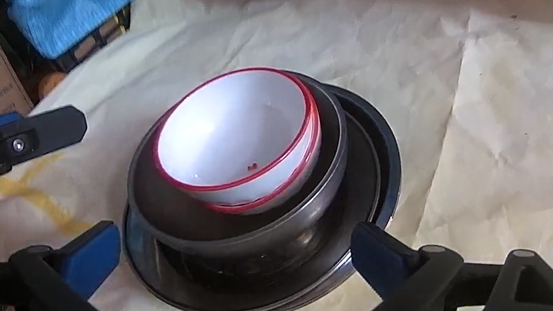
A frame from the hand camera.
Prompt: With fingers that open to 20 cm, is the small white red-rimmed bowl seen at 234,141 too wide for the gripper to close around it? Reply YES or NO.
Response: NO

Prompt: Camera directions only: what left/right, up/down and forward/back move takes the small white red-rimmed bowl seen at 234,141 to the grey metal dish seen at 179,222? (in cm) Count right and down and forward as positive.
Response: (-2.8, 4.0, -3.8)

